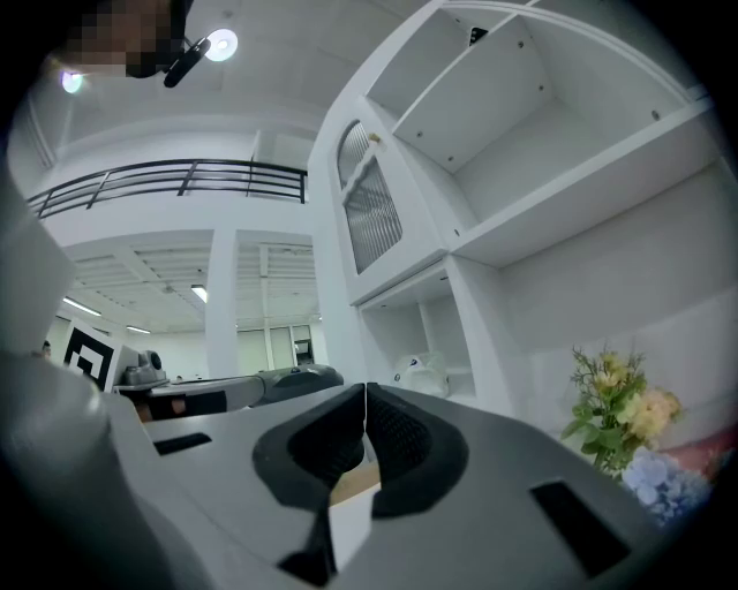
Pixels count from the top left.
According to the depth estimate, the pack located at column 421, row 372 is 0.315 metres from the camera.
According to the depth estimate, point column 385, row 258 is 0.326 metres from the camera.
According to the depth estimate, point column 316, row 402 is 0.080 metres from the camera.
